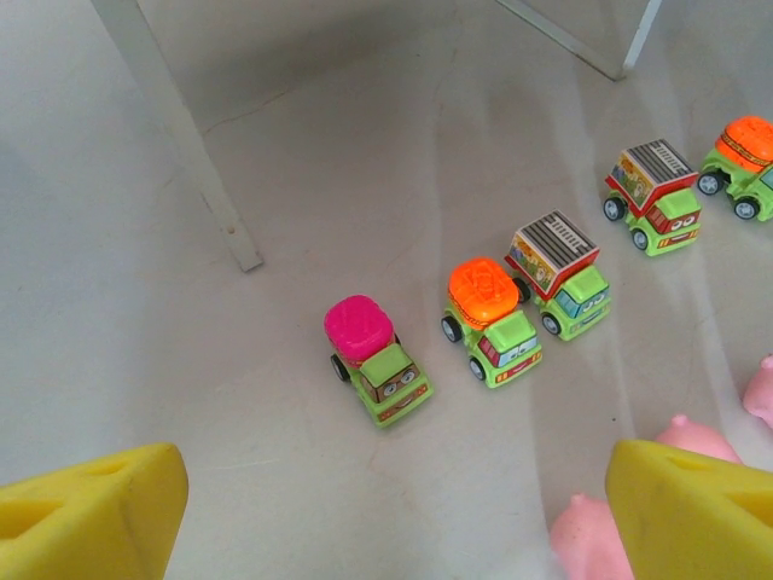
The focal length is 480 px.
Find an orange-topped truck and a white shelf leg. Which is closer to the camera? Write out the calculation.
Orange-topped truck: pixel (737, 168), depth ≈ 25.2 cm
White shelf leg: pixel (125, 21), depth ≈ 14.6 cm
Comparison: 14.6 < 25.2
Answer: white shelf leg
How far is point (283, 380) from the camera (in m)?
0.222
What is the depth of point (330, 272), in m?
0.253
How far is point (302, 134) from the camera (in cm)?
31.2
